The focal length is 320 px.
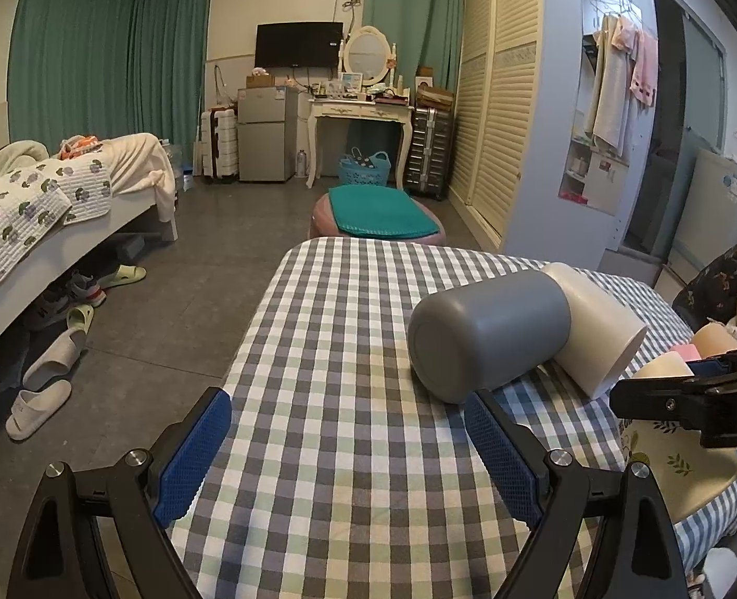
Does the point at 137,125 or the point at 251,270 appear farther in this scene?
the point at 137,125

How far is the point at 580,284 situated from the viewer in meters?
0.211

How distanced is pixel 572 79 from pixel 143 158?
1867 millimetres

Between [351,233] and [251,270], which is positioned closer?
[351,233]

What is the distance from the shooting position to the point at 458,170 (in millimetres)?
2250

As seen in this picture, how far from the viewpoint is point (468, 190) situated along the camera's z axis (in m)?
2.012

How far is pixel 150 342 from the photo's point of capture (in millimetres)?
869

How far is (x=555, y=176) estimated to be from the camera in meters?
1.164

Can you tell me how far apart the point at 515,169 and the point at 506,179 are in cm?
10.3

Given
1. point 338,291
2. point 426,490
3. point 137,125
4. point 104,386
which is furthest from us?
point 137,125

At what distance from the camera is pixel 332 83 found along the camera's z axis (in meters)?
2.169

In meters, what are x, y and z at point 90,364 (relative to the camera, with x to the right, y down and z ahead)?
(-0.895, 0.207, 0.731)

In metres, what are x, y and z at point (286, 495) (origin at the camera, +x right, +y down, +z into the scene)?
(-0.039, 0.096, 0.133)

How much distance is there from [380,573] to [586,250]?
1.714m

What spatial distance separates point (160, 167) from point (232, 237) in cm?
54.3

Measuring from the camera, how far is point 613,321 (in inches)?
6.98

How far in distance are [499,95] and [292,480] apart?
1978 mm

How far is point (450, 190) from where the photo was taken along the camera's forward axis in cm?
240.0

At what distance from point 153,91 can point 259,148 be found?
5.345 feet

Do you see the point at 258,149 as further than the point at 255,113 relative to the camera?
Yes

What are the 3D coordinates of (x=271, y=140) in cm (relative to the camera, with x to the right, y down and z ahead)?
(-74.6, -126.2, 222.3)

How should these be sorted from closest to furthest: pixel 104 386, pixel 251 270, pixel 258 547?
pixel 258 547 → pixel 104 386 → pixel 251 270

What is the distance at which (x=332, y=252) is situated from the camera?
35.3 cm
